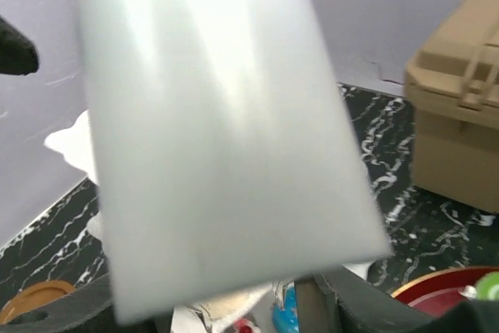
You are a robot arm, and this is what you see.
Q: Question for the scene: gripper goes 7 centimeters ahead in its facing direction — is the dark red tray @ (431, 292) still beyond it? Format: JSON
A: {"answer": true}
